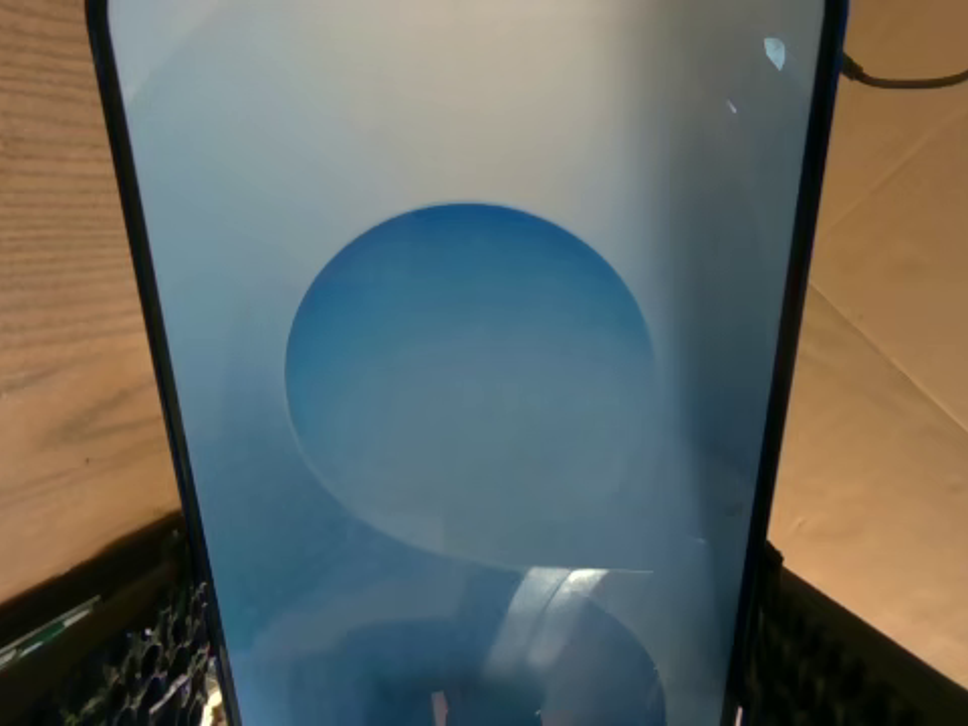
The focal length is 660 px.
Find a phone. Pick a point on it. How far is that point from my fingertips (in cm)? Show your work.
Where the fingertips would meet: at (474, 596), depth: about 9.5 cm
Phone: at (468, 198), depth: about 7.4 cm
Forward = object depth - fingertip depth = 7.4 - 9.5 = -2.1 cm
Right of the fingertips: about 0.0 cm
Down from the fingertips: about -5.2 cm
Distance = sqrt(forward^2 + right^2 + down^2) = sqrt((-2.1)^2 + 0.0^2 + (-5.2)^2) = 5.6 cm
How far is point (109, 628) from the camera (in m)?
0.07
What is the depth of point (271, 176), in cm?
7.3
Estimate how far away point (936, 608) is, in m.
0.76
